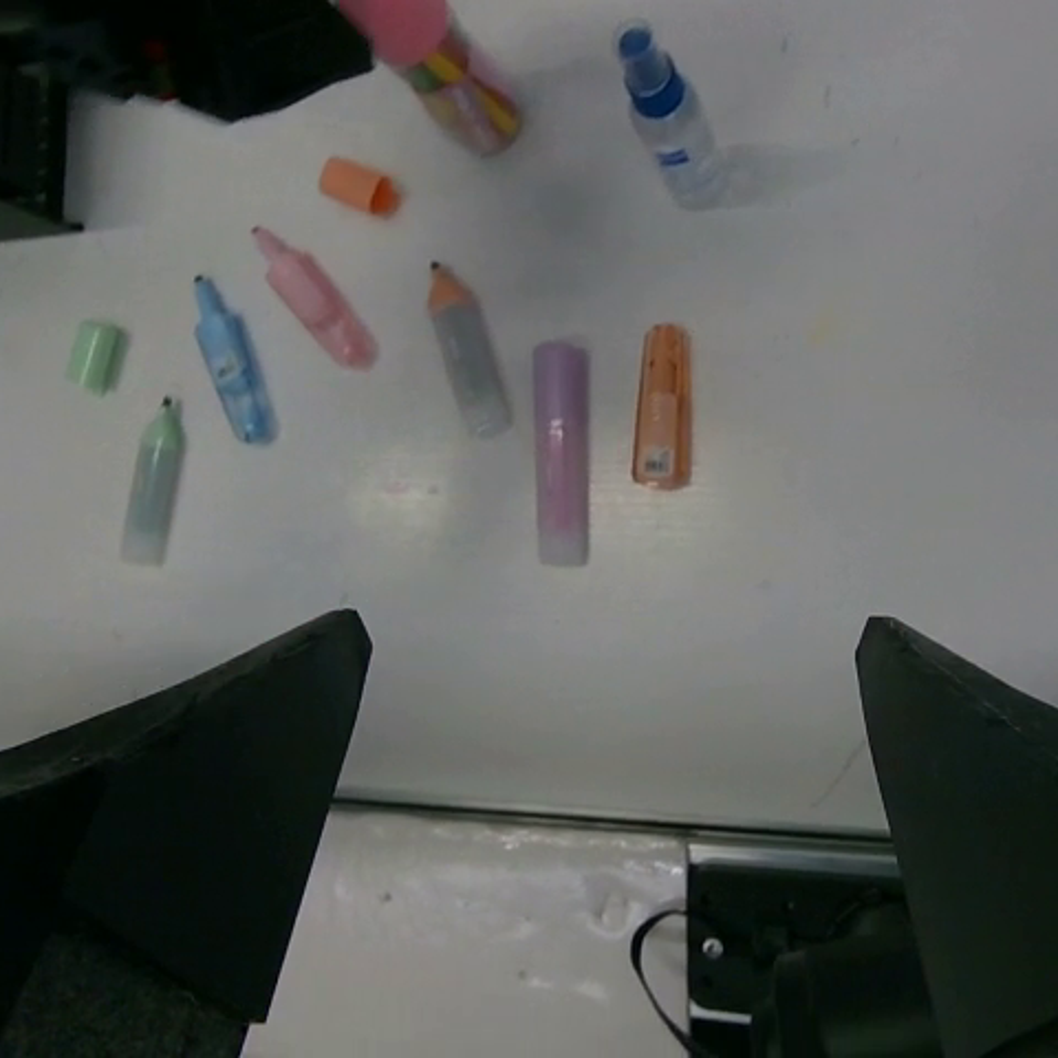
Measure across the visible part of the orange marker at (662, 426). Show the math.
Physical size: about 8.5 cm
Opposite edges: (662, 325), (662, 488)
Apparent size = 488 - 325 = 163 px
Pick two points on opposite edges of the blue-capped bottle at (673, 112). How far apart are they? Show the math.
Physical size: about 3.0 cm
Opposite edges: (636, 128), (699, 102)
Apparent size = sqrt((699 - 636)^2 + (128 - 102)^2) = 68 px
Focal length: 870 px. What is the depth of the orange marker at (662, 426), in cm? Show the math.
Depth = focal length * physical size / apparent size = 870 * 8.5 / 163 = 45.4 cm
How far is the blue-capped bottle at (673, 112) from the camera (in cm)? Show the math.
Depth = focal length * physical size / apparent size = 870 * 3.0 / 68 = 38.4 cm
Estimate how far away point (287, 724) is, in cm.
11.9
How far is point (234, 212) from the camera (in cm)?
52.8
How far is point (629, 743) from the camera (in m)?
0.454
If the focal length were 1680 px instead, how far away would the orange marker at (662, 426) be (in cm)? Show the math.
Depth = focal length * physical size / apparent size = 1680 * 8.5 / 163 = 87.6 cm
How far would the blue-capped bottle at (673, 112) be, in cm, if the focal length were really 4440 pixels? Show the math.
Depth = focal length * physical size / apparent size = 4440 * 3.0 / 68 = 195.9 cm
